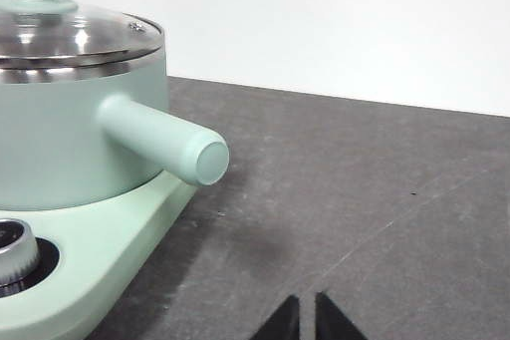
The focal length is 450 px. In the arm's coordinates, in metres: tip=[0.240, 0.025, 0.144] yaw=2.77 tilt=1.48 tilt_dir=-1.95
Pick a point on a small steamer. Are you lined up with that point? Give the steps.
Small steamer: at (69, 145)
Going straight down, the gripper lands: below the image
Offset right in the image: about -0.140 m
Offset up in the image: about 0.157 m
Image right, in the arm's axes = (cos(yaw), sin(yaw)) = (cos(2.77), sin(2.77)) = (-0.932, 0.363)
Image up, in the arm's axes = (-sin(yaw), cos(yaw)) = (-0.363, -0.932)
Move = offset right * image right + offset up * image up = -0.140 * (-0.932, 0.363) + 0.157 * (-0.363, -0.932) = (0.073, -0.197) m
Target = tip + move = (0.240, 0.025) + (0.073, -0.197) = (0.313, -0.172) m
Length of the move = sqrt(0.073^2 + (-0.197)^2) = 0.210 m
Lined up (within 0.02 m)? 0.210 >= 0.02, so no
